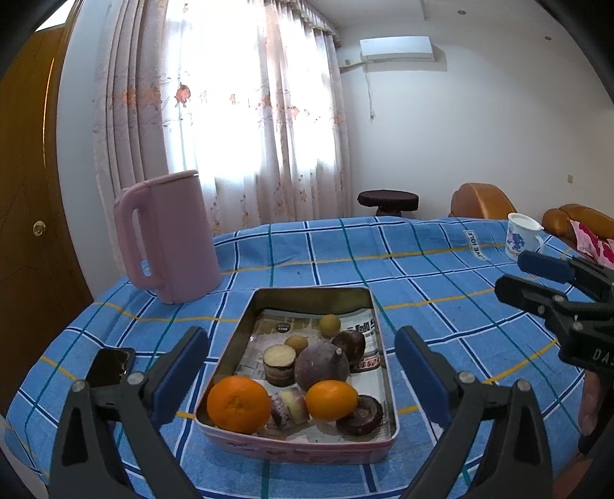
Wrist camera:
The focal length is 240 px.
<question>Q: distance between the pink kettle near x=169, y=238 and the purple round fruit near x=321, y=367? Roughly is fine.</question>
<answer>About 29 centimetres, straight-line.</answer>
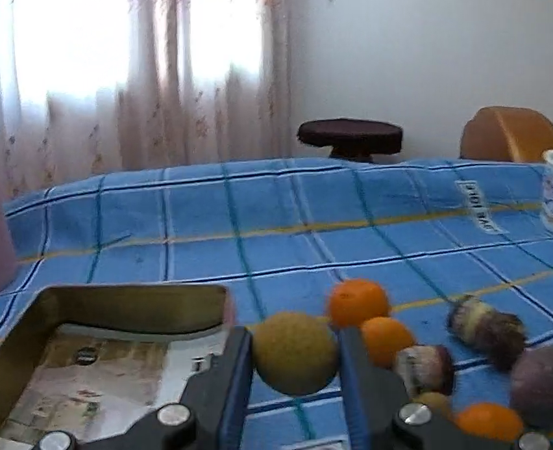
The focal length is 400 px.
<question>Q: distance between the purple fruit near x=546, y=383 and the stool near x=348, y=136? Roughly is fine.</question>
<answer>About 199 centimetres, straight-line.</answer>
